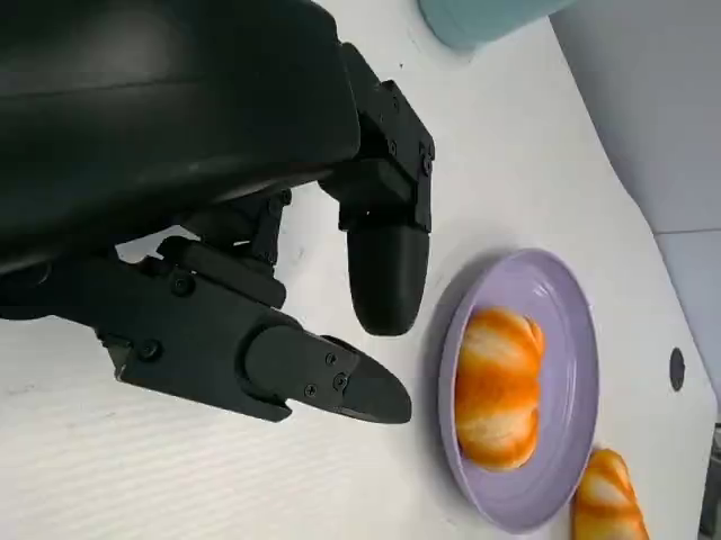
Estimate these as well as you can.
The ridged orange-and-cream bread at (x=504, y=343) has a width of 51 mm.
Looking at the plate and the ridged orange-and-cream bread at (x=504, y=343), the camera sits closer to the ridged orange-and-cream bread.
The longest visible dimension of the ridged orange-and-cream bread at (x=504, y=343) is 100 mm.
